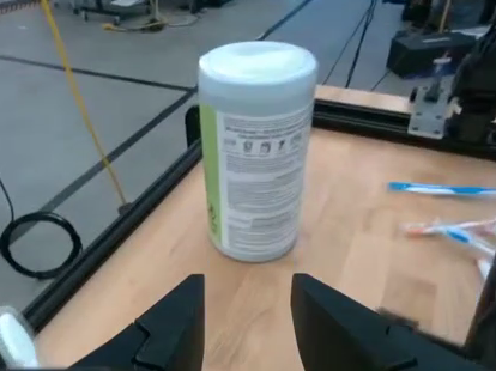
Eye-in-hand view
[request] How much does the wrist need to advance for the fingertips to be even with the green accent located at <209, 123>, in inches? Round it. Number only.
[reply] 10
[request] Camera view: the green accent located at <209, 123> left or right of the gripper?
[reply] left
